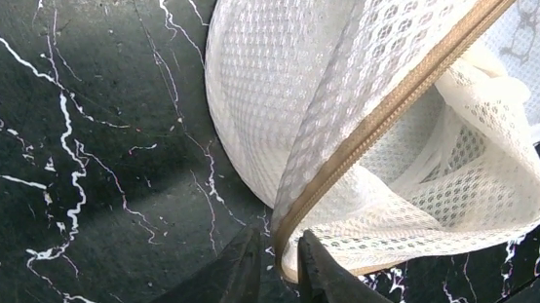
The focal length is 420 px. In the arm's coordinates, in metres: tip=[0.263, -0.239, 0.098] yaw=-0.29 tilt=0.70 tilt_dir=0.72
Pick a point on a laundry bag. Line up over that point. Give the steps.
Laundry bag: pixel (372, 127)
Spot straight below the gripper: (215, 177)
Offset right in the image ≈ 0.009 m
Offset up in the image ≈ 0.043 m
Image right, in the arm's axes = (cos(yaw), sin(yaw)) = (cos(-0.29), sin(-0.29)) = (0.958, -0.286)
Image up, in the arm's axes = (-sin(yaw), cos(yaw)) = (0.286, 0.958)
Move = offset right × image right + offset up × image up = 0.009 × (0.958, -0.286) + 0.043 × (0.286, 0.958) = (0.021, 0.039) m
New position = tip + move = (0.263, -0.239) + (0.021, 0.039) = (0.284, -0.200) m
Distance to move = √(0.021² + 0.039²) = 0.044 m
Lined up before moving (within 0.02 m)? 0.044 ≥ 0.02, so no
